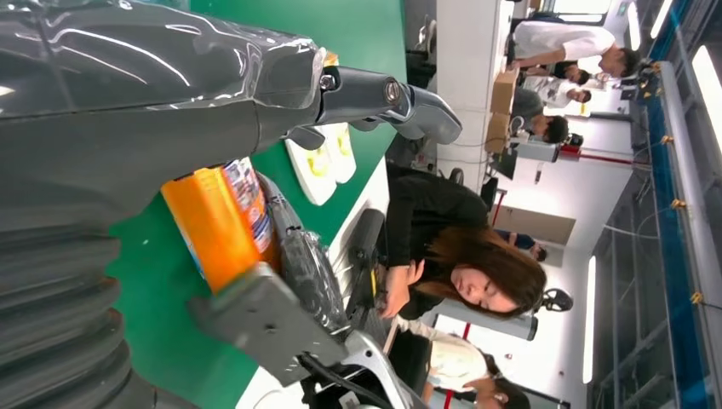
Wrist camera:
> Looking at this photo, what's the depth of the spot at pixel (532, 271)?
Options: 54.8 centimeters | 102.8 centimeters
102.8 centimeters
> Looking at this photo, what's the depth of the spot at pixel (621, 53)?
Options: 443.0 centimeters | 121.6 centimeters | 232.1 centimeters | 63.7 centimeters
232.1 centimeters
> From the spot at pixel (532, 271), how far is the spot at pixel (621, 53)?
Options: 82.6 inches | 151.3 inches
82.6 inches
